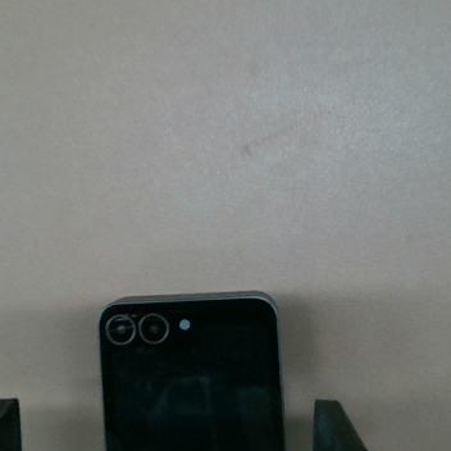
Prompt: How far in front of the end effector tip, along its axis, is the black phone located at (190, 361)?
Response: 2.0 centimeters

